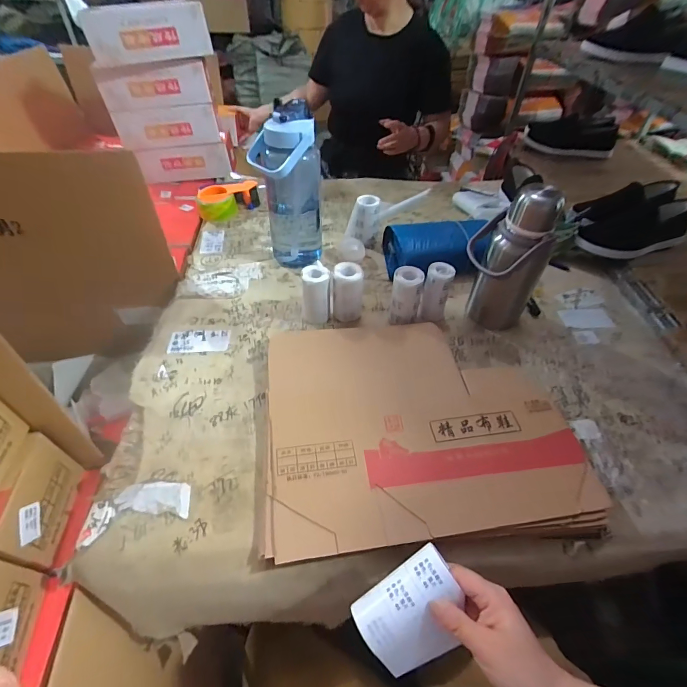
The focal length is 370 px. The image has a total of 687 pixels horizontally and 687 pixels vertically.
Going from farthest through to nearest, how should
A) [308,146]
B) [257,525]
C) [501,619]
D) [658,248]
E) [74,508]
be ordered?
1. [658,248]
2. [308,146]
3. [74,508]
4. [257,525]
5. [501,619]

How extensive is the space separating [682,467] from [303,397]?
59.2 centimetres

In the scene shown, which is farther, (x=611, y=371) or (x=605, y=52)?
(x=605, y=52)

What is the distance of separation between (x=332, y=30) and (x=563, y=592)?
5.880 feet

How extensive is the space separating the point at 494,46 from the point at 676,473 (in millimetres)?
2415

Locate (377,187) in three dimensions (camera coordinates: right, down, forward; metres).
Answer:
(0.113, -0.524, 1.250)

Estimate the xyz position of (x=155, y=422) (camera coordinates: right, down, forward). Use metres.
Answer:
(-0.272, 0.114, 0.537)

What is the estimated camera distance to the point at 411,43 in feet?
4.115

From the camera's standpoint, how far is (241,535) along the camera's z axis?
1.475 feet

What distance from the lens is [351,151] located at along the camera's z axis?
150.1cm

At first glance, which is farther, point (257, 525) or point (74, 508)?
point (74, 508)

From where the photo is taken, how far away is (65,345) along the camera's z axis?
0.931 m

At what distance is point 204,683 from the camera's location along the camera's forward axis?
54.0 centimetres

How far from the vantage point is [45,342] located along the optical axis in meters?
0.914

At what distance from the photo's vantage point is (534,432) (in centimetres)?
54.0

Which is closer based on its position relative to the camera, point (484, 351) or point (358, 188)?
point (484, 351)

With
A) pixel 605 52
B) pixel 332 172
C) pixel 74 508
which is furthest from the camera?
pixel 332 172

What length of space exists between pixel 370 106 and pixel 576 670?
1.652 meters

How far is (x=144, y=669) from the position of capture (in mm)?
470

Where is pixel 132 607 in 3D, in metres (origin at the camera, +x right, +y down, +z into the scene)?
(-0.244, 0.306, 0.431)

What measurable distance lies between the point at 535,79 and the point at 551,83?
3.75 inches

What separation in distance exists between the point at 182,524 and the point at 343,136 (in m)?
1.502

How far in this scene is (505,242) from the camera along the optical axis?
59.3 centimetres
